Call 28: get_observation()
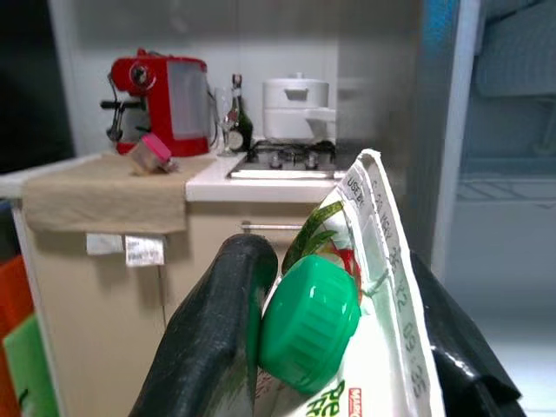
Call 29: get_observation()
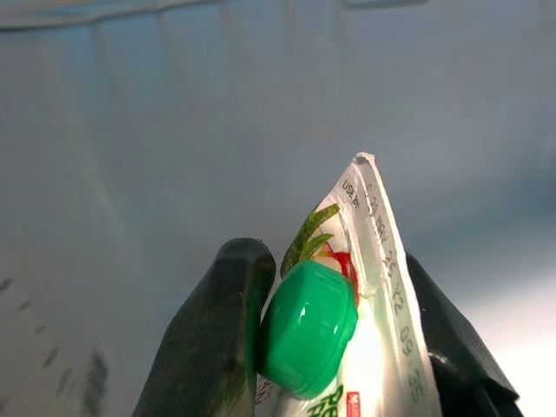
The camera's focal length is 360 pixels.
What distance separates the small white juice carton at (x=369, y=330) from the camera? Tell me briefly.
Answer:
Estimated at 6.8 cm.
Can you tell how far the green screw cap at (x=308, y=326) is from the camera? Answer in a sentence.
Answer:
The green screw cap at (x=308, y=326) sits about 6.5 cm away.
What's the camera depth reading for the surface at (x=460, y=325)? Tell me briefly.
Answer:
6.5 cm or so.
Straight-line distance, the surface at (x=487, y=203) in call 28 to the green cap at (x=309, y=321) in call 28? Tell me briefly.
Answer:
Estimated: 36.3 cm.
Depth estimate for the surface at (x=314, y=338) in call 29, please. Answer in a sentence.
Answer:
The surface at (x=314, y=338) in call 29 sits about 6.5 cm away.
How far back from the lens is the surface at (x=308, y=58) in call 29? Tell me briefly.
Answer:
Estimated at 19.8 cm.
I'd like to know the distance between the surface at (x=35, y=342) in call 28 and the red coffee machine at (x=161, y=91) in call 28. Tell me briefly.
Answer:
Estimated: 70.1 cm.
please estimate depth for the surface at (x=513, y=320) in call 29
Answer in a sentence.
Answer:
It's about 21.1 cm away.
